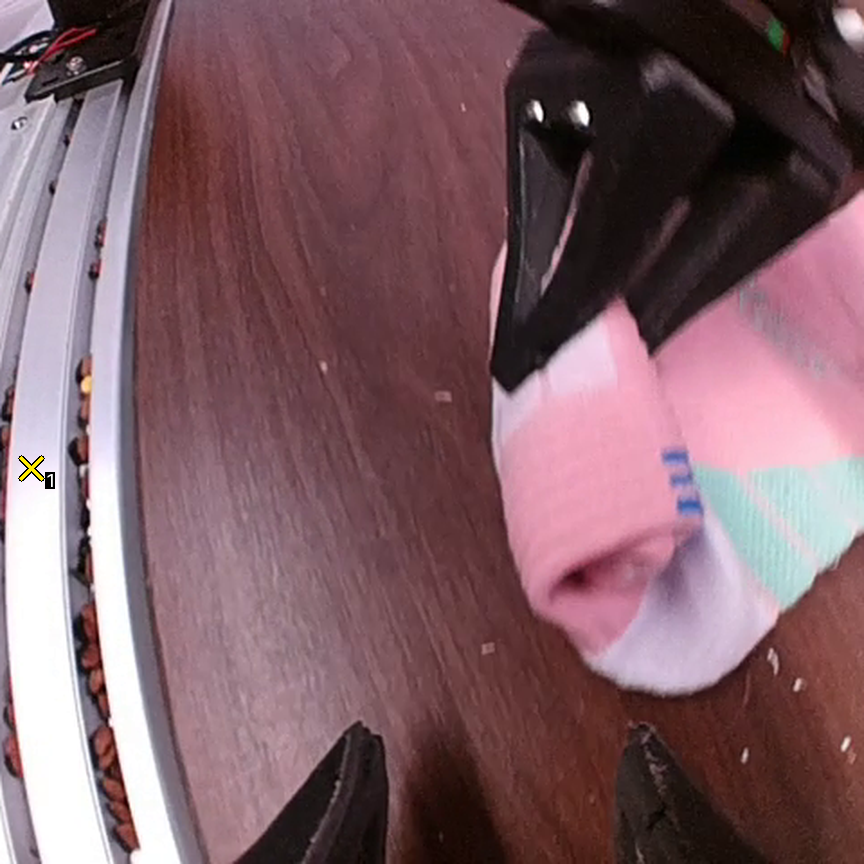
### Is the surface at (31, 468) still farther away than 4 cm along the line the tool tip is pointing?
Yes.

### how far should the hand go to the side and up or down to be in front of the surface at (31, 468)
Left 13.2 cm, up 2.0 cm.

